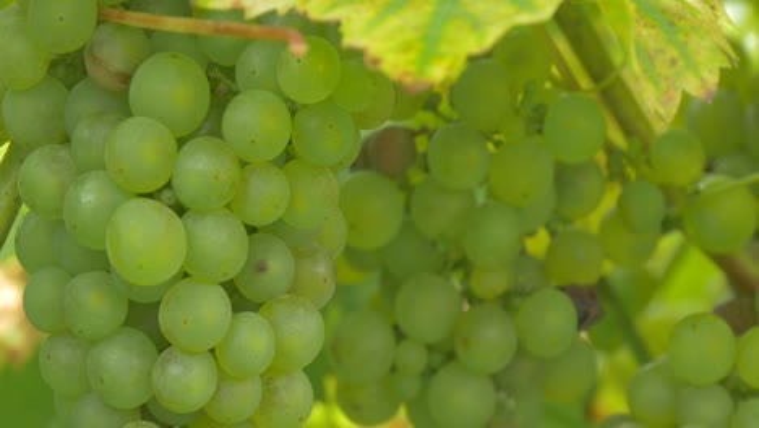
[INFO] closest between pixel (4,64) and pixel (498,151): pixel (4,64)
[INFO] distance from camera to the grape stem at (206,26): 39.0 centimetres
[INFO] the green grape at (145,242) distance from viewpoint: 39.0 centimetres
